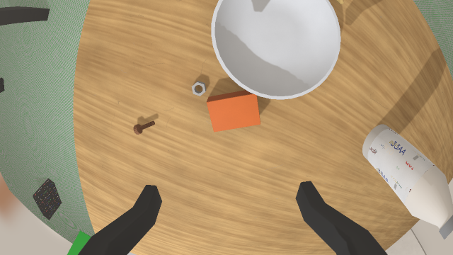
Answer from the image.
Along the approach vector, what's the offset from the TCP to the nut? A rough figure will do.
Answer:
11 cm
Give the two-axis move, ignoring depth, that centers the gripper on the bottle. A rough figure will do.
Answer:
20 cm to the right and 2 cm down
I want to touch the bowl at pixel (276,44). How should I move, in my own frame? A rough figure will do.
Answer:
5 cm to the right, 8 cm up and 11 cm forward
